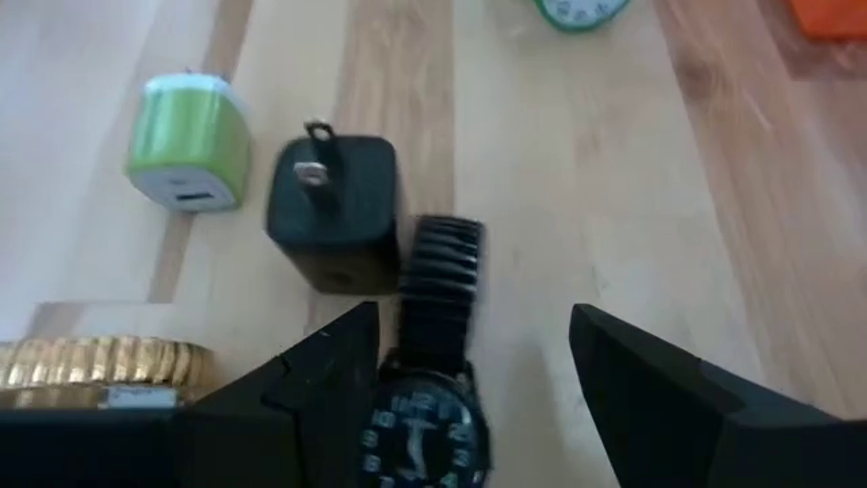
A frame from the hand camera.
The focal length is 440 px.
If this photo were rotated 90 degrees clockwise, would the black watch be below or above the green charger cube at column 187, row 164?
Below
Cropping in from just one edge, from which edge, top or bottom, would the black watch survive longer than the green charger cube at column 187, row 164?
Top
Someone named the side of the black watch that the green charger cube at column 187, row 164 is on and got it wrong. Which side did they name, left or right?
Right
Suppose the image is mirrored top-to-bottom; is the green charger cube at column 187, row 164 then positioned lower in it than the black watch?
Yes
Pulling the orange bin at column 822, row 25 toward the side edge of the photo it's farthest from: left or right?
Left
